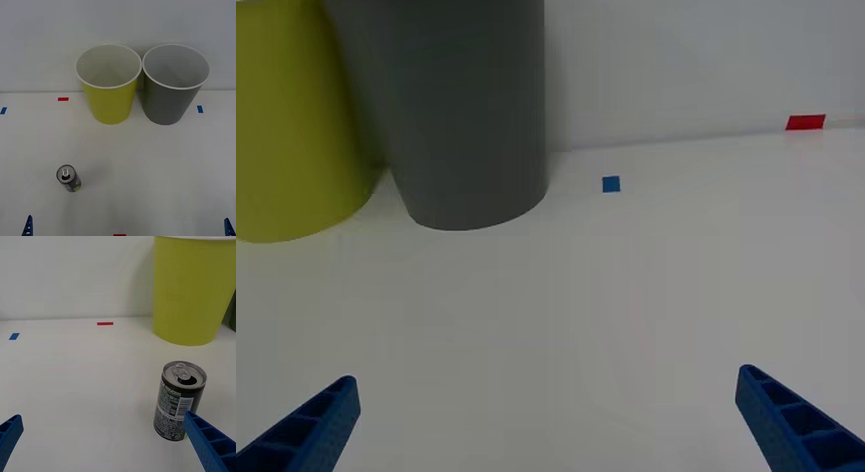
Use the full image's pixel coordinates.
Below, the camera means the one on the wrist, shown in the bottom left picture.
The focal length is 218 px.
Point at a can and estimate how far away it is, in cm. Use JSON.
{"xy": [178, 400], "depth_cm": 25.8}
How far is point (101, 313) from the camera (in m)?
0.645
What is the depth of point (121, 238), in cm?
53.1
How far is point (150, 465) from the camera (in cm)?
26.7
